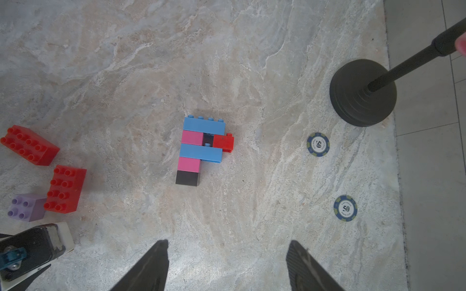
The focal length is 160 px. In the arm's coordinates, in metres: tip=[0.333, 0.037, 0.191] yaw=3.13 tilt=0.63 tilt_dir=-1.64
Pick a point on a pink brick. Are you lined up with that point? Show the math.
Pink brick: pixel (190, 165)
Going straight down, the gripper lands at: (222, 206)
Offset right in the picture ≈ -0.050 m
Offset up in the picture ≈ 0.059 m
Picture right, in the arm's axes = (cos(yaw), sin(yaw)) = (cos(3.13), sin(3.13)) = (-1.000, 0.012)
Picture up, in the arm's axes = (-sin(yaw), cos(yaw)) = (-0.012, -1.000)
Move = offset right × picture right + offset up × picture up = -0.050 × (-1.000, 0.012) + 0.059 × (-0.012, -1.000) = (0.049, -0.060) m
Target = tip + move = (0.333, 0.037) + (0.049, -0.060) = (0.382, -0.023) m
Length of the move = √(0.049² + (-0.060)²) = 0.077 m
Lined up (within 0.02 m)? 0.077 ≥ 0.02, so no
